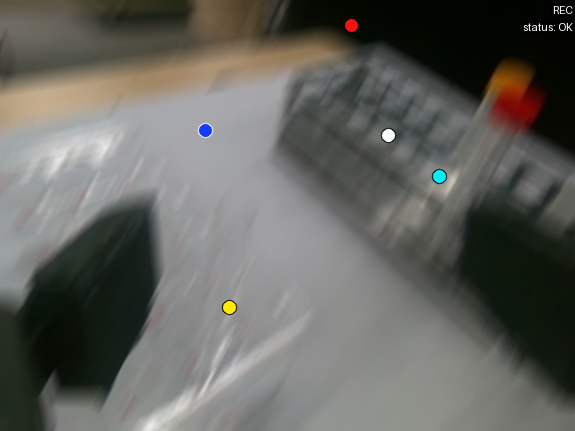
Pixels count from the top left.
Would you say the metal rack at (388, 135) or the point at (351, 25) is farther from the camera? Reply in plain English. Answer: Of the metal rack at (388, 135) and the point at (351, 25), the one sitting further away is the point at (351, 25).
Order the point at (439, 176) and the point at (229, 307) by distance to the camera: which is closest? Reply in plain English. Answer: In this photo, of the point at (439, 176) and the point at (229, 307), the one closer to the camera is the point at (229, 307).
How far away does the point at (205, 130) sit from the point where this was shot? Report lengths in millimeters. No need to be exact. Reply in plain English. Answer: From the lens, the point at (205, 130) is about 357 mm away.
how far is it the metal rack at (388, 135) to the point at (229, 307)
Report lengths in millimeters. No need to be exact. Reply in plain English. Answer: The point at (229, 307) lies at a distance from the metal rack at (388, 135) of about 178 mm.
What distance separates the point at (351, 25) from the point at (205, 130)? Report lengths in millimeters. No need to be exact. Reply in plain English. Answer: A straight line from the point at (351, 25) to the point at (205, 130) would be 1105 mm long.
